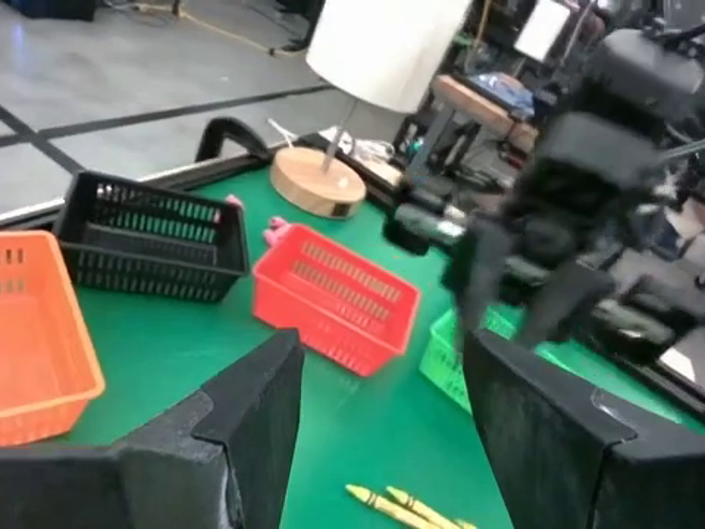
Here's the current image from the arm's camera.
<question>Which one is more in the foreground, the point at (391, 401) or the point at (344, 504)?</question>
<answer>point at (344, 504)</answer>
<question>Could you estimate how far the point at (439, 191) is from the camera? Report lengths in cm.</question>
<answer>30</answer>
<question>From where the camera sits, does the point at (105, 425) lie nearer than the point at (137, 83)?</question>
<answer>yes</answer>
<question>How far does the point at (232, 87) lie from the point of view of this shot? Report lengths in cm.</question>
<answer>281</answer>
<question>i need the depth for the point at (269, 91)
Report lengths in cm.</question>
<answer>300</answer>
<question>Work out how far the point at (105, 425) is from the point at (232, 87). Report lengths in cm.</question>
<answer>281</answer>
